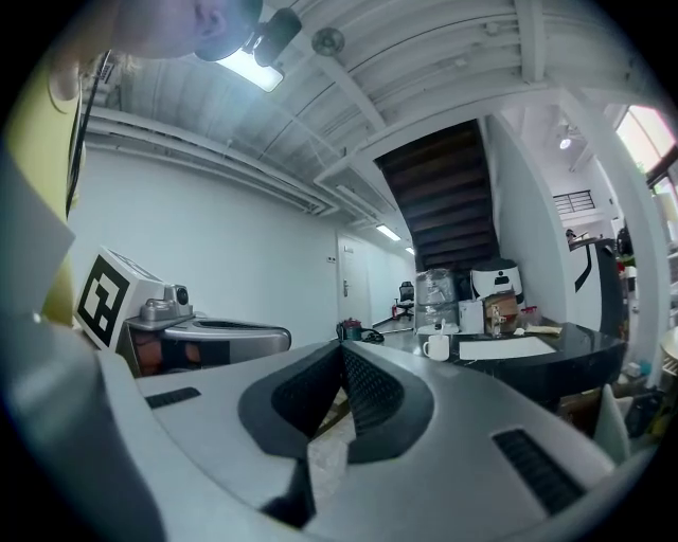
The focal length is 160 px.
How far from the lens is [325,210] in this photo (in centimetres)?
264.4

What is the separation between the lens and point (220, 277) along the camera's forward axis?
154.0cm

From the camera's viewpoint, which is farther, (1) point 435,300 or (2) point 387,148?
(1) point 435,300

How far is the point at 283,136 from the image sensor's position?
147.2 centimetres

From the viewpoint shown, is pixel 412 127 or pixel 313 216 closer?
pixel 412 127

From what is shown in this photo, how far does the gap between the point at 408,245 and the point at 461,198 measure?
10.553ft

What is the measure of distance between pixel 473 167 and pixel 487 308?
166.2 centimetres

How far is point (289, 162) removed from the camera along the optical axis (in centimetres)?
189.9

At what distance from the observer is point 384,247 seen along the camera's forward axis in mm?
4726

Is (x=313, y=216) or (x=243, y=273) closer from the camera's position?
(x=243, y=273)

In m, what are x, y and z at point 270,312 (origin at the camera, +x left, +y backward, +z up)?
(0.915, -1.933, -0.594)

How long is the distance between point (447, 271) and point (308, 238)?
2.109m

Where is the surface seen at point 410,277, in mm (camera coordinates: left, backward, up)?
(-2493, -5485, -388)

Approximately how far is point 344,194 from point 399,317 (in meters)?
4.023

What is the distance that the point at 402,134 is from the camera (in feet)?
4.215

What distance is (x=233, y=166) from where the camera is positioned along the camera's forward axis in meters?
1.456

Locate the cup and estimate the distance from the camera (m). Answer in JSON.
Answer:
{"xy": [436, 346], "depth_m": 0.545}

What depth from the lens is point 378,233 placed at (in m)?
4.539
